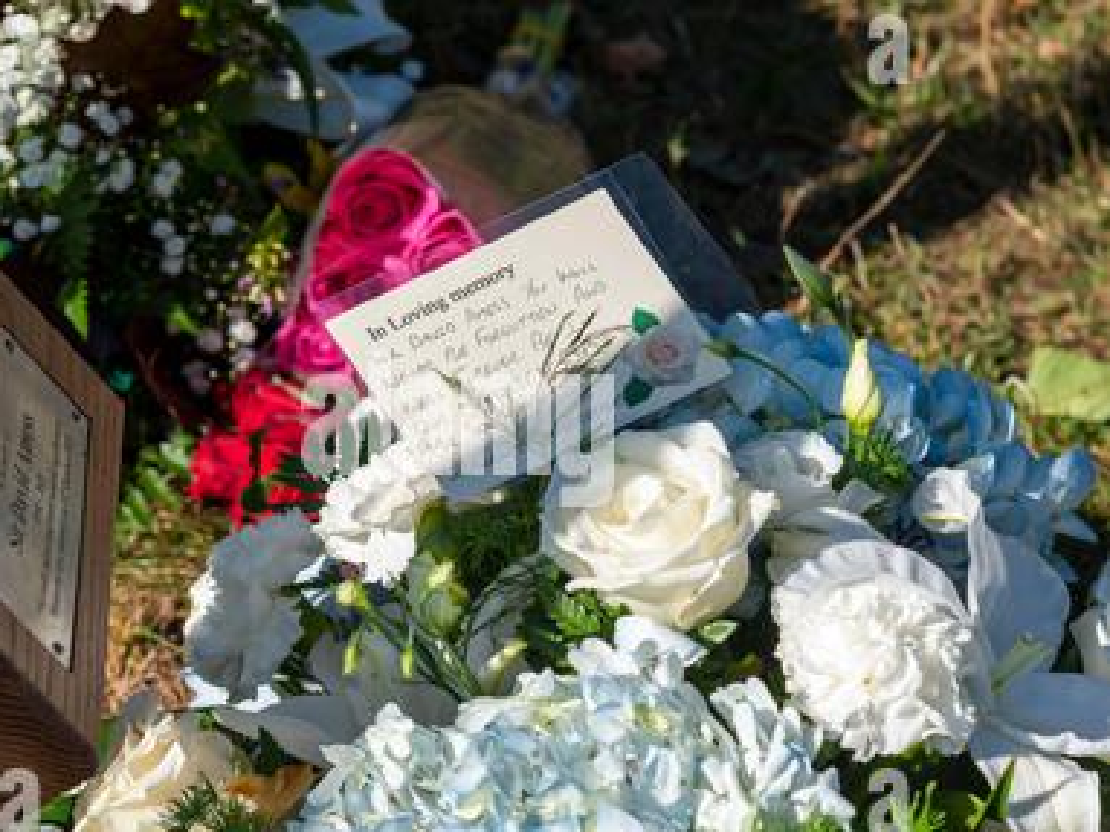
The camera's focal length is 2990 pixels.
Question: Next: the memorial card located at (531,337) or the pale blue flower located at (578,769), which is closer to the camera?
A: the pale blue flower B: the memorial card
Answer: A

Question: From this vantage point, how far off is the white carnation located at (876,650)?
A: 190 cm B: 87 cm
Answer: B

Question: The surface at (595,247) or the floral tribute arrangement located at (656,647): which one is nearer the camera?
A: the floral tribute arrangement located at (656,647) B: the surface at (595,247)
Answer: A

